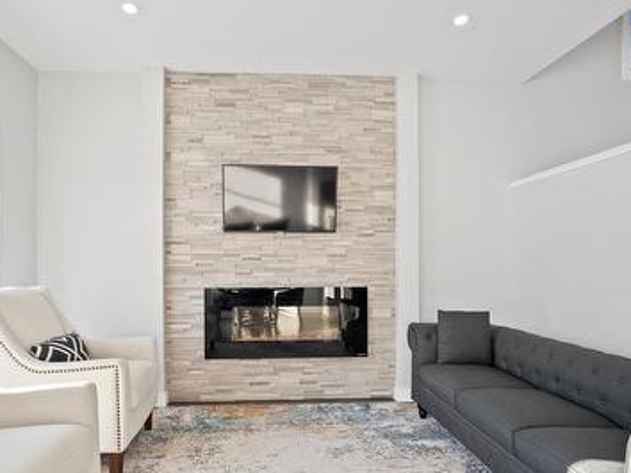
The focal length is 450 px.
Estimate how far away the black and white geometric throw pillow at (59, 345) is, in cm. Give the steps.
Opposite edges: (29, 352), (86, 345)
True span ≈ 33.6 cm
Span in the image = √((86 − 29)² + (352 − 345)²) = 57 px
Distance from the camera = focal length × true span / span in the image = 450 × 33.6 / 57 = 265.3 cm
